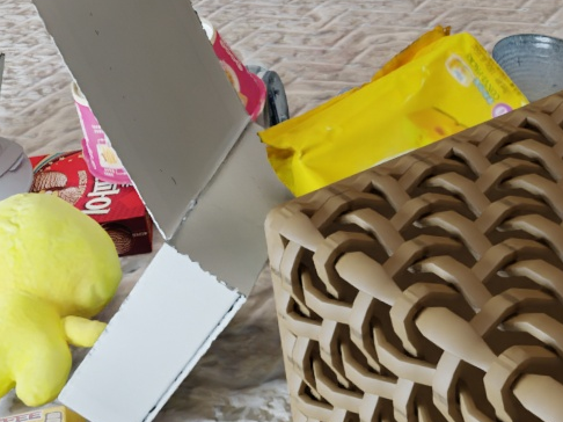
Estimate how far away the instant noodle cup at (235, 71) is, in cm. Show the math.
Opposite edges: (87, 169), (264, 81)
True span ~ 17.8 cm
Apparent span = sqrt((264 - 87)**2 + (169 - 81)**2) = 198 px
Focal length ~ 1060 px
Distance from the camera = focal length * true span / apparent span = 1060 * 17.8 / 198 = 95.3 cm
